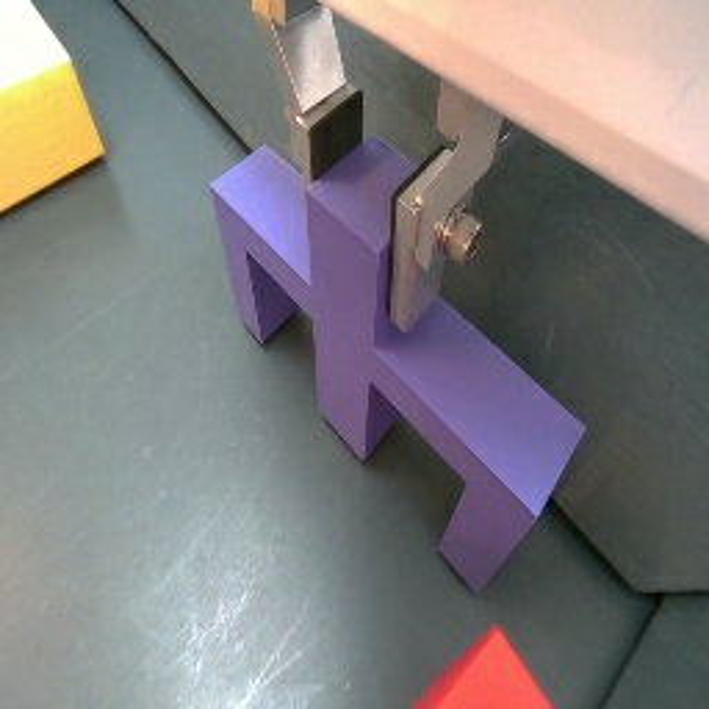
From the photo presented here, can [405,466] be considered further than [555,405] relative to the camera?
Yes

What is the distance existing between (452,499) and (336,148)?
13.0 centimetres

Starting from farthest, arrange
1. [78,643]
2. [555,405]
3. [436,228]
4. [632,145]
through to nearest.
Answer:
[78,643]
[555,405]
[436,228]
[632,145]

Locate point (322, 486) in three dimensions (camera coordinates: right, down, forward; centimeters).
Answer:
(-1.1, 4.6, 20.1)

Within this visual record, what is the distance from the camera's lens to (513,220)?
0.155 metres

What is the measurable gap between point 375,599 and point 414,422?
6.7 cm

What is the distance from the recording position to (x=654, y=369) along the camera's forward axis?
5.35 inches

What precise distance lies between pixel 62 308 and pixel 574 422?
0.258 m

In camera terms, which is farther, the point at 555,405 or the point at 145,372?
the point at 145,372

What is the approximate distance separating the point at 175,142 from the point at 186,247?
0.270 feet

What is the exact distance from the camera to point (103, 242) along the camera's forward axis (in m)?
0.264

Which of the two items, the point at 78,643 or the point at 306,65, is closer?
the point at 306,65

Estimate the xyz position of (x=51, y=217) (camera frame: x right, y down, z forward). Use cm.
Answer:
(-18.8, -6.5, 27.2)

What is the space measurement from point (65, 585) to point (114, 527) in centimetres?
2.4

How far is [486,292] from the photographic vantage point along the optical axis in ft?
0.591

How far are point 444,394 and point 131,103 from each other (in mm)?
311

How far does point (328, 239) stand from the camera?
138mm

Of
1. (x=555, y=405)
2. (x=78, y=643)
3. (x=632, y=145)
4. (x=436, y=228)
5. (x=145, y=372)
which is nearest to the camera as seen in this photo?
(x=632, y=145)

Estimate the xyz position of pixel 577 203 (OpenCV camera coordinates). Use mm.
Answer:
(72, -35, 135)

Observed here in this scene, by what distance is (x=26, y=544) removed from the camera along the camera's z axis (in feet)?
0.609

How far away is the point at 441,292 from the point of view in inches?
7.95

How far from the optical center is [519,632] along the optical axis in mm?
177

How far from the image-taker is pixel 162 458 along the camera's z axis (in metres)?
0.205
